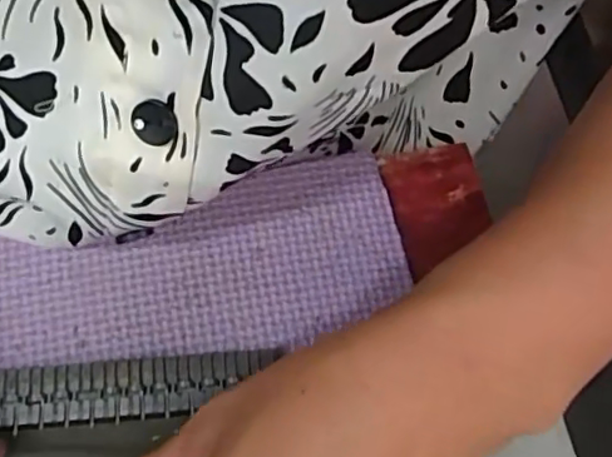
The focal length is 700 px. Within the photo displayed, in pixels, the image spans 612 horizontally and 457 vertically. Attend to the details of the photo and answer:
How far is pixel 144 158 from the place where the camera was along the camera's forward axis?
0.185 m

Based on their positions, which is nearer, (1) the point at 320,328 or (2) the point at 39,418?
(2) the point at 39,418

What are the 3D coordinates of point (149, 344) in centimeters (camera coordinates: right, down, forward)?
(-5.4, 4.1, 24.0)

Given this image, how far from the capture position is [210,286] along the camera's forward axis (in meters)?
0.250

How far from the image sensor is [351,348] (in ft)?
0.574

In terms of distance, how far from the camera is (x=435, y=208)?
0.926 feet

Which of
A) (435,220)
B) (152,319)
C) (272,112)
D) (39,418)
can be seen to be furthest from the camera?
(435,220)

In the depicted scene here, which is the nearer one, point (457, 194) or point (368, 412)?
point (368, 412)

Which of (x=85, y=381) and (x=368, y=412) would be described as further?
(x=85, y=381)

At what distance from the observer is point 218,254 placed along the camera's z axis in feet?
0.835

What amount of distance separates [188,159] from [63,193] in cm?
3.8

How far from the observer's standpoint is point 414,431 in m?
0.171

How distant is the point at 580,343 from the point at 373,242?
0.096m

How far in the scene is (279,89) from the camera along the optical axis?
16.2 centimetres

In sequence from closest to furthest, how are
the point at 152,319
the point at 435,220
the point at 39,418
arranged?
the point at 39,418, the point at 152,319, the point at 435,220

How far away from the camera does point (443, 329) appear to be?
6.90 inches

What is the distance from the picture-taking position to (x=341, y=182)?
0.888 feet

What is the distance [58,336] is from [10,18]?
0.363 ft

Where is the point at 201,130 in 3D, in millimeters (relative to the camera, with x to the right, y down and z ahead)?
(-27, -25, 179)

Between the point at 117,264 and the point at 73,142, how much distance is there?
7.3 centimetres

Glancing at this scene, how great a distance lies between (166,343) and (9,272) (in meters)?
0.061

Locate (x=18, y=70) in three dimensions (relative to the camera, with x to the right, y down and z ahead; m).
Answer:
(-0.076, -0.042, 0.183)

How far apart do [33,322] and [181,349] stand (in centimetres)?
5.2
